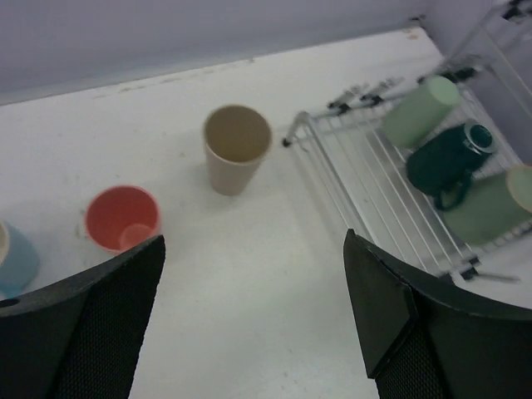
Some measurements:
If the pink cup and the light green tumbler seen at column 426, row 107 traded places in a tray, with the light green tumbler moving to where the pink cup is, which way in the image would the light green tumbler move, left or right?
left
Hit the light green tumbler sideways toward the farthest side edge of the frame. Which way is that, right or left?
left
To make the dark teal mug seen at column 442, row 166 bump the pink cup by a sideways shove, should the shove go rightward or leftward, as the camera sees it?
leftward
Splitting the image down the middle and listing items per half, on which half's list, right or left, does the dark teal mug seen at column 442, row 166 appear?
right
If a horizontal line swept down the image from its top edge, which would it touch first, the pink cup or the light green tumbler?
the light green tumbler
